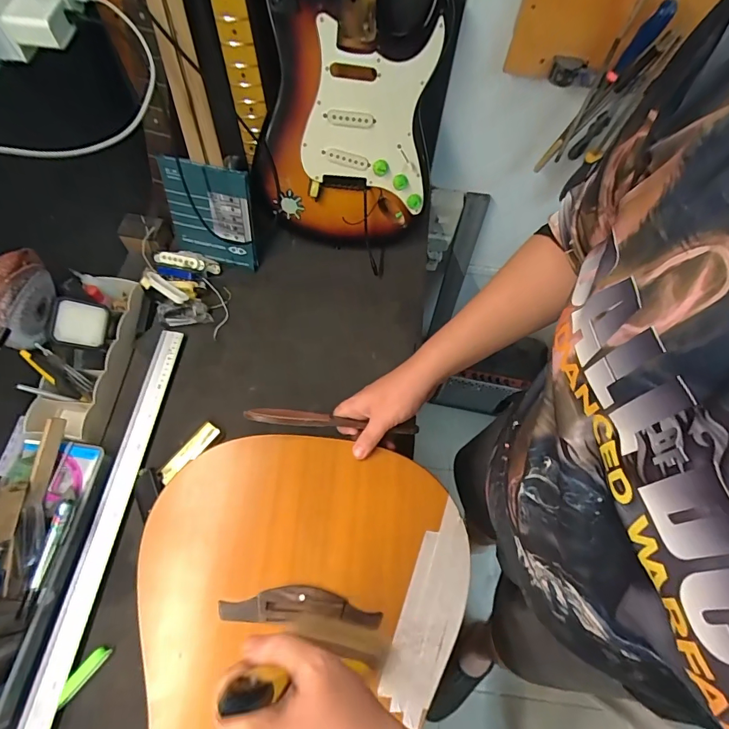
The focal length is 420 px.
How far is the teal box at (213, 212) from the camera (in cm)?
72.2
